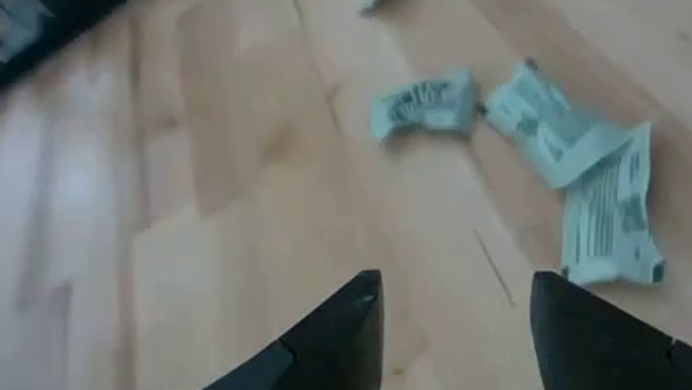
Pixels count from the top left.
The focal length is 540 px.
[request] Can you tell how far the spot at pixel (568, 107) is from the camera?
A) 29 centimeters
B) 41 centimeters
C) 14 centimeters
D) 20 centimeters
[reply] D) 20 centimeters
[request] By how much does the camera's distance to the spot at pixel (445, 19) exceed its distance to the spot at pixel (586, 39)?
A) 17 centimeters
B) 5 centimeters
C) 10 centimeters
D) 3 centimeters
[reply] B) 5 centimeters
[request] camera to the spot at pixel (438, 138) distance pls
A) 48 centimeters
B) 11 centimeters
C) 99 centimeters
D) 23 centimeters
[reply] D) 23 centimeters
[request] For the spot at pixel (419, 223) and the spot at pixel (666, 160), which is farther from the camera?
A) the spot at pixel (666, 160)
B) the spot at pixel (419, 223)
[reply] B) the spot at pixel (419, 223)
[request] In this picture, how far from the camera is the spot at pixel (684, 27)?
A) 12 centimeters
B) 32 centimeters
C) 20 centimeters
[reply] C) 20 centimeters
